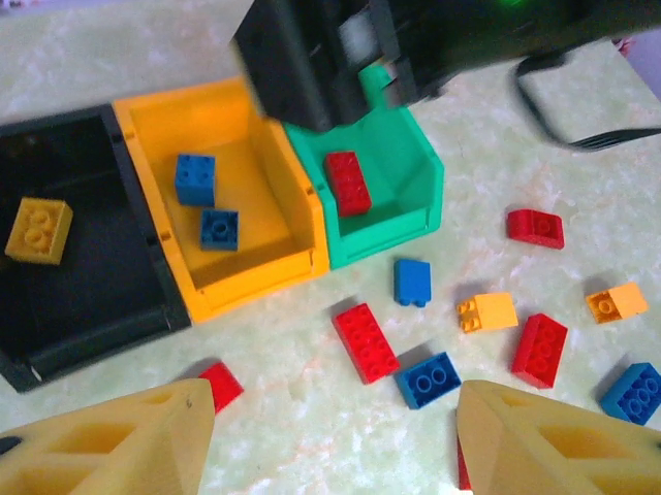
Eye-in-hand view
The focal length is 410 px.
Question: If the yellow brick at pixel (39, 231) were shoved sideways into the red lego at pixel (368, 348), which side of the yellow brick at pixel (39, 231) would take the hit, left or right, as the camera sees it?
Answer: Right

Question: To put the red lego at pixel (368, 348) on the opposite side of the yellow brick at pixel (39, 231) in the camera's view, should it be moved left or right?
Answer: Left

Question: After a quarter turn clockwise of the image, which of the yellow brick at pixel (39, 231) or the red lego at pixel (368, 348) lies closer to the right edge?
Answer: The yellow brick

